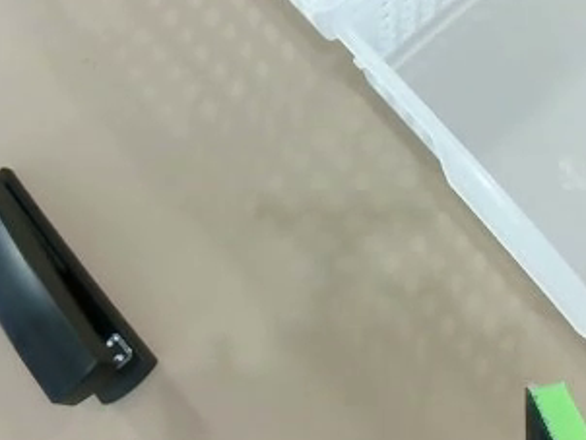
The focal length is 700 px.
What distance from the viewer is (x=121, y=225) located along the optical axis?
316 millimetres

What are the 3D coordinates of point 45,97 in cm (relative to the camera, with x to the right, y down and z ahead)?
(-12.0, -5.9, 32.4)

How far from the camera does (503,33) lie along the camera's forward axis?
0.305 meters

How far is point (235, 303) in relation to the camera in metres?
0.309

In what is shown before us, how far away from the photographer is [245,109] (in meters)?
0.315

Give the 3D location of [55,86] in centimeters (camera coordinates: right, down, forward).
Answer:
(-11.5, -6.5, 32.4)

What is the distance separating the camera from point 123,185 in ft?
1.042

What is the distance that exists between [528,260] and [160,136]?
173 mm

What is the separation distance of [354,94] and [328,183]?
1.64 inches

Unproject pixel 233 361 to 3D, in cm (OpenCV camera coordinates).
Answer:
(-2.6, 6.3, 30.8)

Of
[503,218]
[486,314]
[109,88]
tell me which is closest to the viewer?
[503,218]

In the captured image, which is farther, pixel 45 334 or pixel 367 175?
pixel 367 175

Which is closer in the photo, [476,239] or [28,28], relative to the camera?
[476,239]

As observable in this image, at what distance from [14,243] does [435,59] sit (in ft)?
0.653

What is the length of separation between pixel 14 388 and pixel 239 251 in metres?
0.130

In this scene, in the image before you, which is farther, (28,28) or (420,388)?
(28,28)

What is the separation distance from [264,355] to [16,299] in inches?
4.32

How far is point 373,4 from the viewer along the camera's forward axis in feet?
0.815

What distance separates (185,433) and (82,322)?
74mm

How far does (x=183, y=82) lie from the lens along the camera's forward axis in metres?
0.318

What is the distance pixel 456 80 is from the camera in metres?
0.305

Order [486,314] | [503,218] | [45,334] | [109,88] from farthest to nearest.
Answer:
[109,88]
[486,314]
[45,334]
[503,218]

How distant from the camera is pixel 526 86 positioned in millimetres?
302
